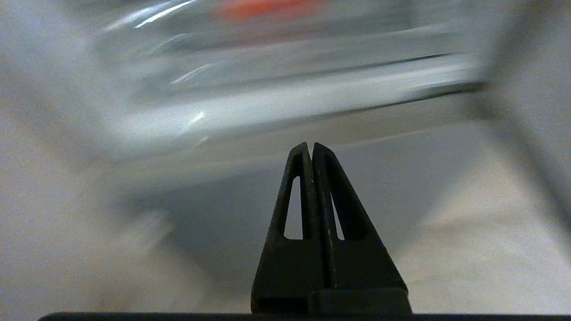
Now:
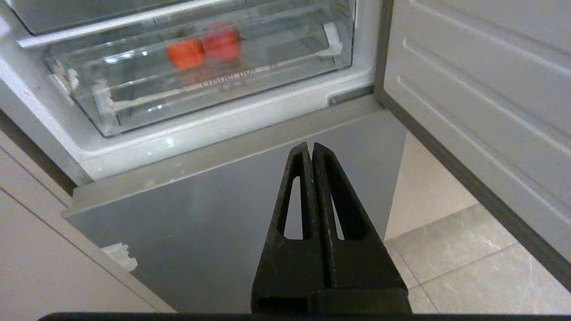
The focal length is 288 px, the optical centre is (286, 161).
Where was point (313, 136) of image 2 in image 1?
[379, 138]
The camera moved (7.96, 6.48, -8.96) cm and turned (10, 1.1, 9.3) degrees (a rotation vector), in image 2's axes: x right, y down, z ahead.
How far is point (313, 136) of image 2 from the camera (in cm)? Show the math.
In image 1: (379, 138)
Lens distortion: small
Without the rotation = (379, 138) rotated by (-10, -1.1, -9.3) degrees = (372, 174)
Disparity in x = 372 - 313 = 59 px
Pixels from centre = 372 - 286 = 86 px
Depth = (focal length * move right - pixels from centre * move ahead) / disparity = (288 * 7.96 - 86 * (-8.96)) / 59 = (2292.48 - (-770.56)) / 59 = 3063.04 / 59 = 51.9 cm
